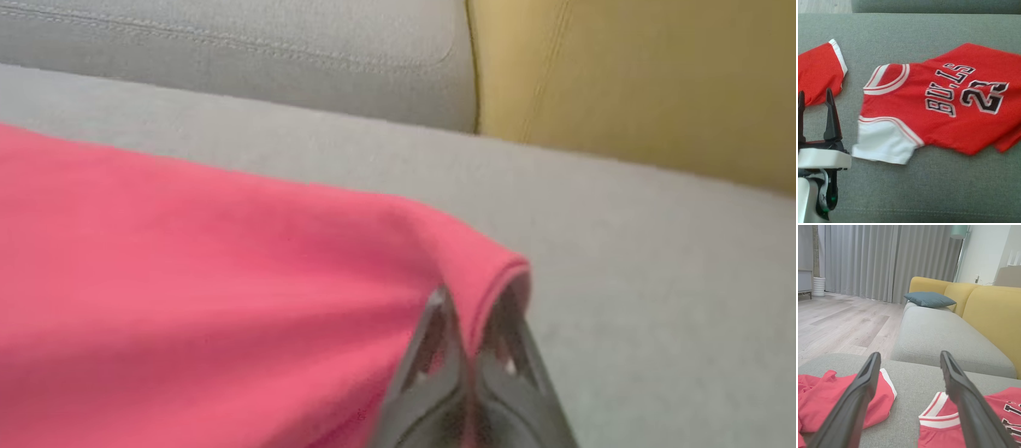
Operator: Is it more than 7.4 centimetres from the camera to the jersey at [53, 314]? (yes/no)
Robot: Yes
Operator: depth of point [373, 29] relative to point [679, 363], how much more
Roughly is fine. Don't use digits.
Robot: Twenty-nine centimetres
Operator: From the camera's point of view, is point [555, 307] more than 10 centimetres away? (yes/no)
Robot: Yes
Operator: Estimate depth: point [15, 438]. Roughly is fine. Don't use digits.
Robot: Fifteen centimetres
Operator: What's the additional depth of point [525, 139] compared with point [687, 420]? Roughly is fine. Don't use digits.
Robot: Twenty-eight centimetres
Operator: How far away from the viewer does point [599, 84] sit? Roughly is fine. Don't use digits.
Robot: Forty-four centimetres
